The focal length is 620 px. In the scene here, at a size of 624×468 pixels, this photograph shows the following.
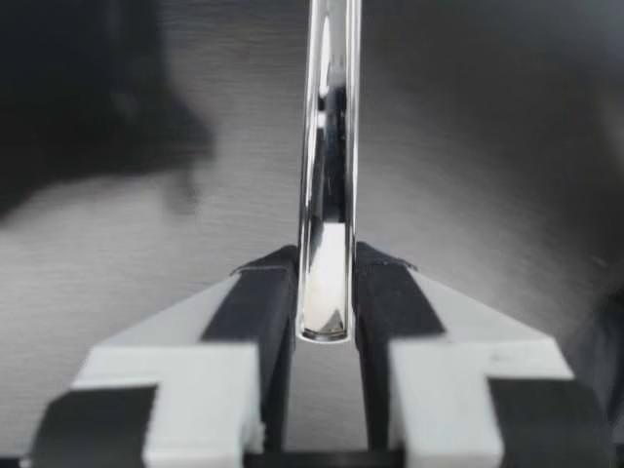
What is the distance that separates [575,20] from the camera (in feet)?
0.903

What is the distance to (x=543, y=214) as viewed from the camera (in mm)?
312

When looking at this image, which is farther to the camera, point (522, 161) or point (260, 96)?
point (522, 161)

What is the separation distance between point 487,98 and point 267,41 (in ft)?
0.356

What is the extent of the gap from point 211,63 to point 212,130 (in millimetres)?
22

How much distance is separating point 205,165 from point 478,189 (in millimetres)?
130

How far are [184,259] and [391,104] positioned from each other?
0.094 metres

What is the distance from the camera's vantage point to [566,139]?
0.988 ft

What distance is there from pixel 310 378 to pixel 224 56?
13.8 centimetres

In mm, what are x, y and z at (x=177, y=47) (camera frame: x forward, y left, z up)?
(182, 45, 54)

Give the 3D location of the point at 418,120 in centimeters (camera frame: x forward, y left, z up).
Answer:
(24.2, -3.4, 4.3)

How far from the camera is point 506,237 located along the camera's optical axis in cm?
30.1

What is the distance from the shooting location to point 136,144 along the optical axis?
0.188 metres

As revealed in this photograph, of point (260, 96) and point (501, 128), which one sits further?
point (501, 128)

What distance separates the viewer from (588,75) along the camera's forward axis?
0.294m

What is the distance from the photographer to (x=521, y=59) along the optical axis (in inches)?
10.40

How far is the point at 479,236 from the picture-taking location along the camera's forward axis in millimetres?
289

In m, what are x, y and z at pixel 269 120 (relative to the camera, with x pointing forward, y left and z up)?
(0.204, 0.020, 0.036)

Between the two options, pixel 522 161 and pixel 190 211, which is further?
pixel 522 161

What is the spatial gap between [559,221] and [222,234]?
0.622 feet

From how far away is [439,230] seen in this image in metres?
0.270
